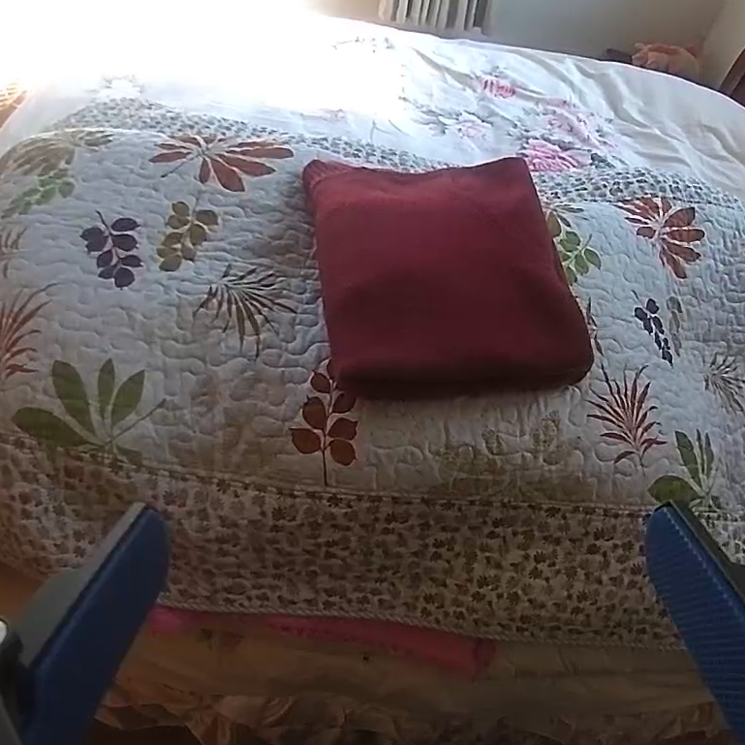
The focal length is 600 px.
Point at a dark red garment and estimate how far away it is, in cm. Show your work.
Location: (447, 278)
Edge pixels: (319, 284), (561, 264)
Size in pixels = √((561 - 319)² + (284 - 264)²) = 243 px
Real size ≈ 22.5 cm
Distance = focal length · real size / size in pixels = 600 · 22.5 / 243 = 55.6 cm
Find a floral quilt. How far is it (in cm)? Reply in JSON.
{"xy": [175, 375], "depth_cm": 51.7}
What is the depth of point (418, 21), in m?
1.941
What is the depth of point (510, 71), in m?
1.391
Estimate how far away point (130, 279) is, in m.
0.539
